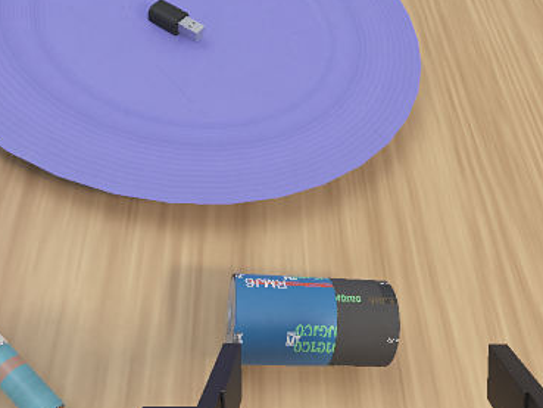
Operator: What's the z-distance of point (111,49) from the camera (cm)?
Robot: 28.5 centimetres
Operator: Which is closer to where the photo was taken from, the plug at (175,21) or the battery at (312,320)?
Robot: the battery
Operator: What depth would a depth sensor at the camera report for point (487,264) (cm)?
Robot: 25.9 centimetres
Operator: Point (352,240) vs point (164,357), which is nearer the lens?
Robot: point (164,357)
